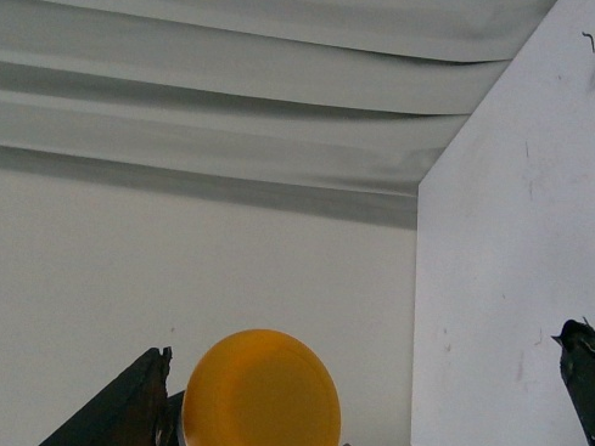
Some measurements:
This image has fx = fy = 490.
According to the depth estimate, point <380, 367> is 83.1 cm from the camera.
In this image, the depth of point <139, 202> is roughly 89.5 cm.
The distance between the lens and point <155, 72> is 61.2 cm.
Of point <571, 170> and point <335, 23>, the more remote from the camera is point <335, 23>.
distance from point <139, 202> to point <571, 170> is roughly 70.5 cm
